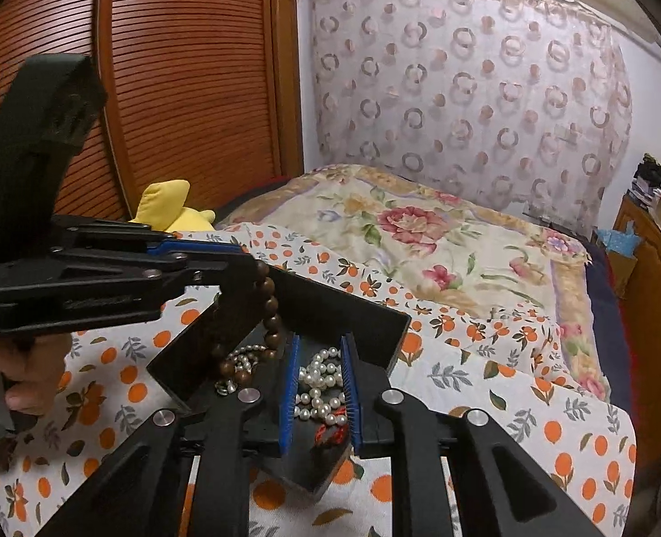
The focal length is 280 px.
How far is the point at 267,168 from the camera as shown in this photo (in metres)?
1.179

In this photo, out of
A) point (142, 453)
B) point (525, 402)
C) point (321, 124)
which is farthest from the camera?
point (321, 124)

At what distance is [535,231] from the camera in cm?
93.9

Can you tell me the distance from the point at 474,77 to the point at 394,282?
154.9 centimetres

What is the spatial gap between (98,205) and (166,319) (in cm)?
67.0

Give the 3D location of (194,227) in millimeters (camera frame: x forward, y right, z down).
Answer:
(579, -308, -95)

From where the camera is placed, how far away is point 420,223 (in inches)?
38.41

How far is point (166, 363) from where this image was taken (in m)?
0.154

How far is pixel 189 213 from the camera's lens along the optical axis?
591mm

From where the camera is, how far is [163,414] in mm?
63

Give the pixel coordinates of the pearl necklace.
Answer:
[322,393]

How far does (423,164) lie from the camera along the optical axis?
5.831 ft

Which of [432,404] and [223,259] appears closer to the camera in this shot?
[223,259]

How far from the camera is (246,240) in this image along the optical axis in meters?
0.562

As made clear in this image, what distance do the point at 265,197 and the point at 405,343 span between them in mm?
923

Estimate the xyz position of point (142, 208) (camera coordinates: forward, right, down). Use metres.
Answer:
(0.466, -0.382, -0.125)

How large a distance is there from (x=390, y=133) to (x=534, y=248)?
1.313 metres

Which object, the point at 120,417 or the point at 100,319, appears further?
the point at 120,417
